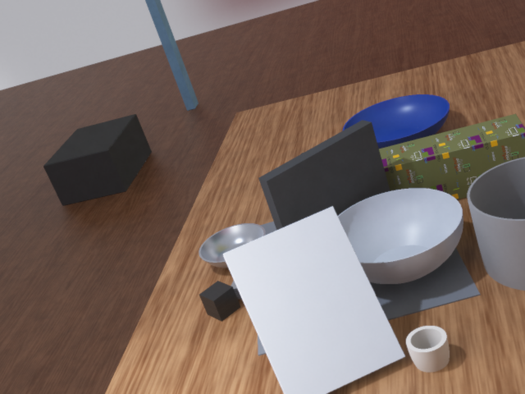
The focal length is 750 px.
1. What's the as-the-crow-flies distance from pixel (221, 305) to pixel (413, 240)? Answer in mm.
275 millimetres
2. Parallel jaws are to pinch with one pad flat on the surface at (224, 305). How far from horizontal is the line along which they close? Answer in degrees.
0 deg
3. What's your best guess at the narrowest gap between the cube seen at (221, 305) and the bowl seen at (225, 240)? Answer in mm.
55 millimetres
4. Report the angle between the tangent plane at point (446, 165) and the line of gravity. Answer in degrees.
0 deg
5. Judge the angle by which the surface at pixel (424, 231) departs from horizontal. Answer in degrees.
39 deg
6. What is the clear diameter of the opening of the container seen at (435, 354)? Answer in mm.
34 millimetres
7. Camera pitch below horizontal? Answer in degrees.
25 deg
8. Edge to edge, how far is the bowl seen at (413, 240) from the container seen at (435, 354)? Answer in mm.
87 millimetres
